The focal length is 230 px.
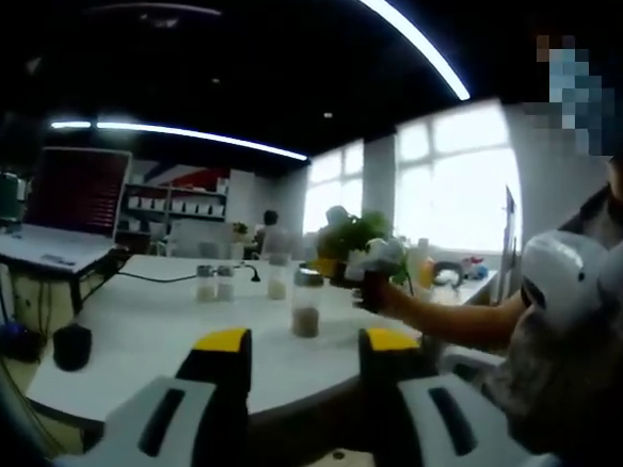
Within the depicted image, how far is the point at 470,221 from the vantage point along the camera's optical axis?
2037mm

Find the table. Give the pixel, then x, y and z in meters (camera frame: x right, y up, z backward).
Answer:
[152, 331], at (-0.273, -0.170, -0.283)

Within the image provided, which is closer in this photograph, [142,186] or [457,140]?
[457,140]

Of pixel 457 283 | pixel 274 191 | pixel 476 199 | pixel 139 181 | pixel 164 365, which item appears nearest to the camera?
pixel 164 365

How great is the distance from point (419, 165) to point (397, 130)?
715 mm

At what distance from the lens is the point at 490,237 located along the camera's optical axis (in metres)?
1.83

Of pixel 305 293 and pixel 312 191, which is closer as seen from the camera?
pixel 305 293

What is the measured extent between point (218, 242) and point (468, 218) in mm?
2559

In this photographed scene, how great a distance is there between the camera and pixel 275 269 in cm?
60.6

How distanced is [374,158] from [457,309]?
3339 millimetres

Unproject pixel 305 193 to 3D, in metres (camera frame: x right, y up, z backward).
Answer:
(-0.128, 0.883, -4.862)

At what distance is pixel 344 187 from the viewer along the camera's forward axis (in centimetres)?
389.6

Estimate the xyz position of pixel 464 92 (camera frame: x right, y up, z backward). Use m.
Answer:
(1.653, 1.501, -1.593)

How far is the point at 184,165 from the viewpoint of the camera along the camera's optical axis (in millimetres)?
4591

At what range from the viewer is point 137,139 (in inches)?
144.98

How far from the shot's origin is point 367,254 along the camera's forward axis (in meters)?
0.43

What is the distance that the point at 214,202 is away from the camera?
4945 millimetres

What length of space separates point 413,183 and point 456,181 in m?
0.64
